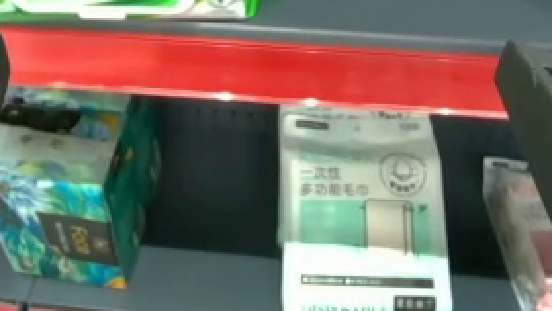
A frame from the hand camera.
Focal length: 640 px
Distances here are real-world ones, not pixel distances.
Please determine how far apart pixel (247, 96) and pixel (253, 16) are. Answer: approx. 5.1 cm
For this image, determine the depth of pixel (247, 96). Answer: approx. 40.5 cm
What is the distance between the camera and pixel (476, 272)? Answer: approx. 76.0 cm
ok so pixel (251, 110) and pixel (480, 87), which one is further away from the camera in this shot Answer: pixel (251, 110)
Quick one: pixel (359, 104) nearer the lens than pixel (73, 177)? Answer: yes
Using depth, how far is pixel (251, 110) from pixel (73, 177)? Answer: approx. 33.0 cm
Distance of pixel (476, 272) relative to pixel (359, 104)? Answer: approx. 42.1 cm
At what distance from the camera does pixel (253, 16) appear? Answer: approx. 40.3 cm
